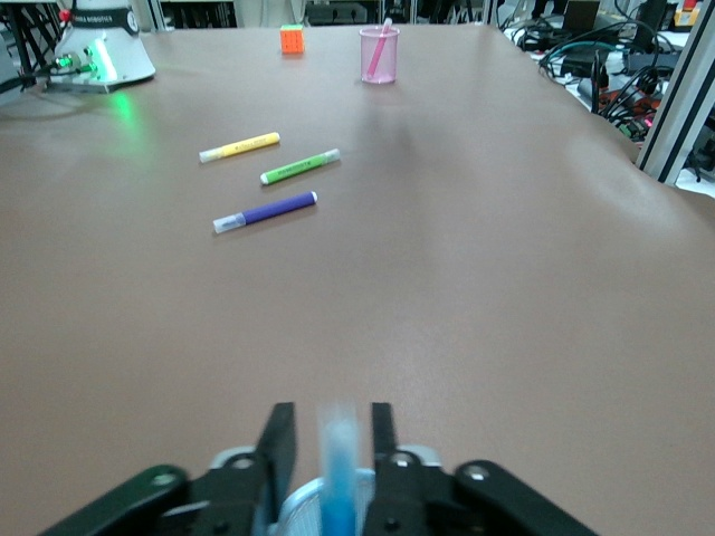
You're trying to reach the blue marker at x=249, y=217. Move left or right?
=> From the hand's current position, the blue marker at x=249, y=217 is to the left.
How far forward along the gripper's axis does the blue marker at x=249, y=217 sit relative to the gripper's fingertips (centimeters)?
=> Along the tool axis, the blue marker at x=249, y=217 sits beyond the tool tip by 36 centimeters.
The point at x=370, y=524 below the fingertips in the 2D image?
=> Yes.
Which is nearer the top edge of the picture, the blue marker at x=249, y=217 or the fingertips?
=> The blue marker at x=249, y=217 is nearer the top of the picture than the fingertips.
